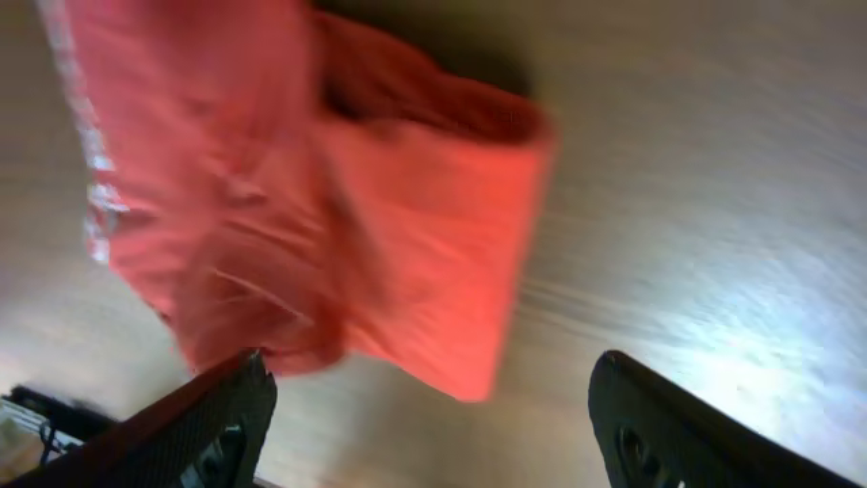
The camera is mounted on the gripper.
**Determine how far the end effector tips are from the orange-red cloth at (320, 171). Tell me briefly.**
approx 11.3 centimeters

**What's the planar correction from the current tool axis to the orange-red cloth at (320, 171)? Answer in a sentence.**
The gripper should go 4.5 centimeters to the left and 2.3 centimeters up.

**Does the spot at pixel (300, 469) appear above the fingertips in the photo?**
No.

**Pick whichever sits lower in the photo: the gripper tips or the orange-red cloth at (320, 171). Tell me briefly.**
The gripper tips are lower in the photo.

